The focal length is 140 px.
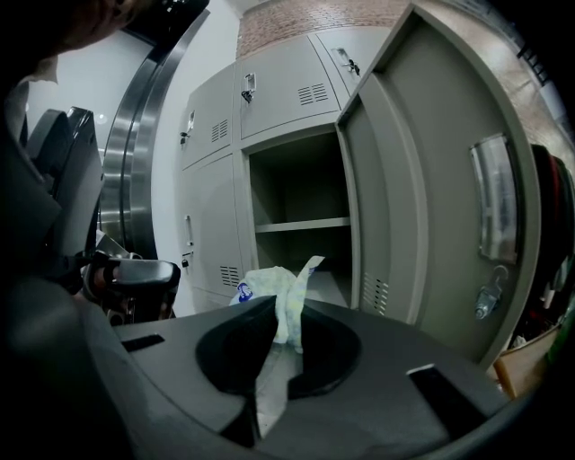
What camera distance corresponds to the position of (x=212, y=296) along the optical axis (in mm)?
417

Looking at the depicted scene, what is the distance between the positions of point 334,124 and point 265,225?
31.1cm

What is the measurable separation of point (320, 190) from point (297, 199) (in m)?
0.126

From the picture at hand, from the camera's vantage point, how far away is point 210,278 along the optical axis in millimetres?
408

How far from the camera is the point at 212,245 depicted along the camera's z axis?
389 mm

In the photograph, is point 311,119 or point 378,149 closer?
point 378,149

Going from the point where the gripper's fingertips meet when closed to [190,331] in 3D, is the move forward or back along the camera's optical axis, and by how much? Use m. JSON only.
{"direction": "back", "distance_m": 0.065}

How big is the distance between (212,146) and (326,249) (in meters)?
0.656

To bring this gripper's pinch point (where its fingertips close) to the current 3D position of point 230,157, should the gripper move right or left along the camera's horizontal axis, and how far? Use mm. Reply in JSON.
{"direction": "left", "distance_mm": 151}

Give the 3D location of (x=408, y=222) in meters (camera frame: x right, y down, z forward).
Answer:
(0.143, -0.007, 0.128)

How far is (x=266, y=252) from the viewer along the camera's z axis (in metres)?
0.473

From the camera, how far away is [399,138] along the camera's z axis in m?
0.114

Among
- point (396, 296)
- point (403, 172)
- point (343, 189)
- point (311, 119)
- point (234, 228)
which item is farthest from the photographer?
point (343, 189)

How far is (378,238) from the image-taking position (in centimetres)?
20.0

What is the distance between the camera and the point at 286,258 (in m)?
0.685

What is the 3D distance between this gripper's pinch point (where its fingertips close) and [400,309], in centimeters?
17.7

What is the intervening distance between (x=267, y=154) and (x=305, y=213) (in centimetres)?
39.6

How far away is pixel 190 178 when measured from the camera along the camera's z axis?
40.5cm

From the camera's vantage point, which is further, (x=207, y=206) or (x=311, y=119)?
(x=207, y=206)

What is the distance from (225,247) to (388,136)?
428mm

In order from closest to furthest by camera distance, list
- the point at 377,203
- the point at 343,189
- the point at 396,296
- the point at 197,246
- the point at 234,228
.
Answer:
the point at 396,296 < the point at 377,203 < the point at 234,228 < the point at 197,246 < the point at 343,189

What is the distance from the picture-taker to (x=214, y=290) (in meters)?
0.409

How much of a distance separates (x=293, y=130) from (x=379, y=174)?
22.0cm

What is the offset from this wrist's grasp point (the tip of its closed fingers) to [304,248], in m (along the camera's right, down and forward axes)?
(0.100, 0.053, 0.613)

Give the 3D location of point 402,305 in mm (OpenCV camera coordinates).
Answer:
(156, 104, 135)

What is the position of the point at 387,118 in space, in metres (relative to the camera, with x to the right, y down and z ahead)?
(0.127, -0.139, 0.118)

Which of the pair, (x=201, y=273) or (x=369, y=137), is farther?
(x=201, y=273)
